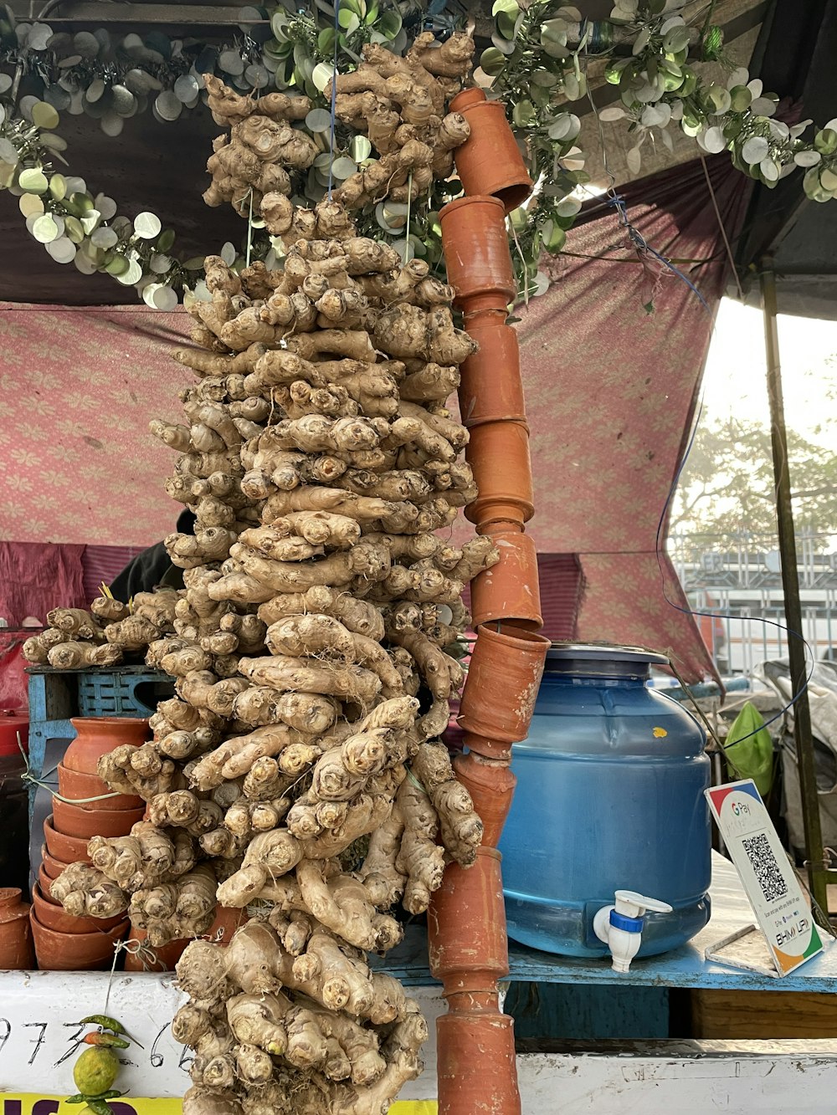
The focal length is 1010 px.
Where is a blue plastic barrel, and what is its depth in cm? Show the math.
Pixel: (605, 805)
Edges: (601, 954), (612, 647)
Size in the image = sqrt((612 - 601)^2 + (954 - 647)^2) = 307 px
Real size ≈ 36.9 cm
Depth = focal length * real size / size in the image = 1010 * 36.9 / 307 = 121.4 cm
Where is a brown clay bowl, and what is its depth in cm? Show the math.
Pixel: (75, 947)
Edges: (35, 947), (113, 948)
Size in the image = sqrt((113 - 35)^2 + (948 - 947)^2) = 78 px
Real size ≈ 9.4 cm
Depth = focal length * real size / size in the image = 1010 * 9.4 / 78 = 121.7 cm
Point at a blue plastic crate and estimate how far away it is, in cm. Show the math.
Pixel: (122, 692)
Edges: (79, 695), (173, 687)
Size in the image = sqrt((173 - 79)^2 + (695 - 687)^2) = 94 px
Real size ≈ 12.9 cm
Depth = focal length * real size / size in the image = 1010 * 12.9 / 94 = 138.6 cm
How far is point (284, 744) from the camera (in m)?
0.942
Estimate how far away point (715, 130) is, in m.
1.386
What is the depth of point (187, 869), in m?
1.016
